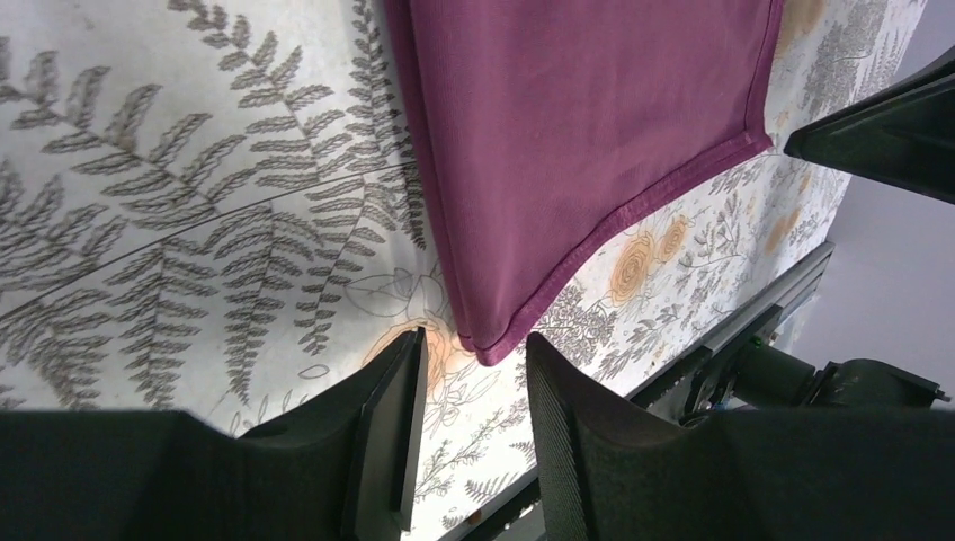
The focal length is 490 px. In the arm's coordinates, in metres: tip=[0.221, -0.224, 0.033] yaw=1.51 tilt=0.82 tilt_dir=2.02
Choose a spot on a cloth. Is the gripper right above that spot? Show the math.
Cloth: at (585, 102)
Spot straight below the gripper: (424, 305)
Gap right in the image ≈ 0.073 m
Gap up in the image ≈ 0.059 m
Image right, in the arm's axes = (cos(yaw), sin(yaw)) = (cos(1.51), sin(1.51)) = (0.061, 0.998)
Image up, in the arm's axes = (-sin(yaw), cos(yaw)) = (-0.998, 0.061)
Move = gap right × image right + gap up × image up = 0.073 × (0.061, 0.998) + 0.059 × (-0.998, 0.061) = (-0.054, 0.076) m
New position = tip + move = (0.221, -0.224) + (-0.054, 0.076) = (0.167, -0.148) m
Length of the move = √((-0.054)² + 0.076²) = 0.093 m
Lined up (within 0.02 m)? 0.093 ≥ 0.02, so no
